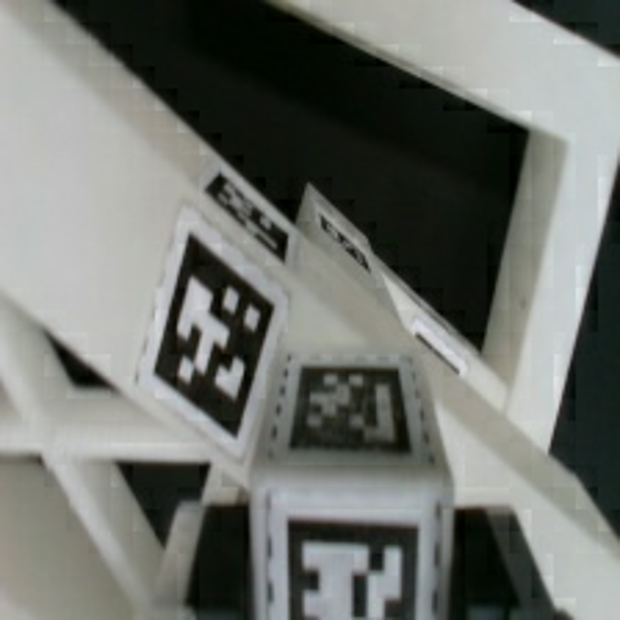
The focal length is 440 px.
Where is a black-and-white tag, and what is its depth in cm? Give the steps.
Position in the image: (217, 325)
Edge pixels: (155, 316), (272, 349)
Size in the image = sqrt((272 - 155)^2 + (349 - 316)^2) = 122 px
Physical size: about 2.8 cm
Distance from the camera = focal length * physical size / size in the image = 440 * 2.8 / 122 = 10.1 cm
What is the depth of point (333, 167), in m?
0.185
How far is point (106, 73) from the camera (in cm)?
10.9
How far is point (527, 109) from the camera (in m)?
0.154
